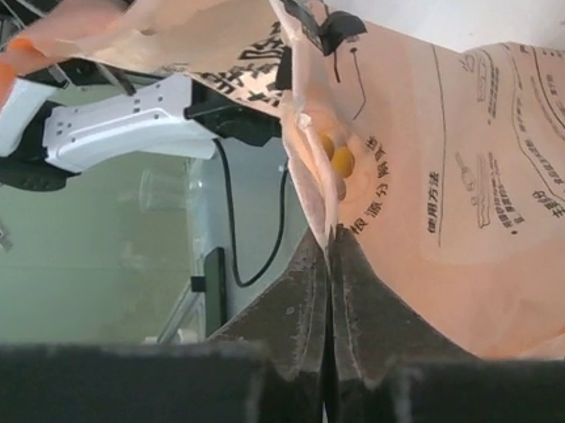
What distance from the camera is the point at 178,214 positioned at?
111.1cm

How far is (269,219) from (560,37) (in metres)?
0.476

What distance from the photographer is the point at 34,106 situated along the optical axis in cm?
52.1

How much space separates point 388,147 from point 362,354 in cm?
9.7

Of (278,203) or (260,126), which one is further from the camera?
(278,203)

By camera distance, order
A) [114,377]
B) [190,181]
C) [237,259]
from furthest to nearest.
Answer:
[190,181] → [237,259] → [114,377]

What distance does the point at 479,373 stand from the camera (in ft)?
0.107

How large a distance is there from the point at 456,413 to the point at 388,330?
5.1cm

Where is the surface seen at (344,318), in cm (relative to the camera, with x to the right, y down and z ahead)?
(1.0, 1.6, 8.8)

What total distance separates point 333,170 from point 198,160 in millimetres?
978

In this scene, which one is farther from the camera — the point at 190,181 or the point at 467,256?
the point at 190,181

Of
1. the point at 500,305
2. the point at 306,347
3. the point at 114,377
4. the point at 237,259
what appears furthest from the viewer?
the point at 237,259

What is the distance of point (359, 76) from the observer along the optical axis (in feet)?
0.544

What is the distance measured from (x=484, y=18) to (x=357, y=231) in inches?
13.03

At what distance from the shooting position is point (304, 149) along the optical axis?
14.0 cm

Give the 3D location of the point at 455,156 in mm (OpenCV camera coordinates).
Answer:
(54, -17, 171)

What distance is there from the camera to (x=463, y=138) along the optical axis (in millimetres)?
177

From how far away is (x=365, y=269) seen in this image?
11.0 centimetres

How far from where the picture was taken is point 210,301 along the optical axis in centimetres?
91.7

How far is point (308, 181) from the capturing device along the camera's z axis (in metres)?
0.138

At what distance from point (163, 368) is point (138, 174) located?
1070mm

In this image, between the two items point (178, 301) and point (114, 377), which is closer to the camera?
point (114, 377)

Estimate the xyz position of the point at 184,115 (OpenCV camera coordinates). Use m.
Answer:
(-0.094, -0.094, 0.557)
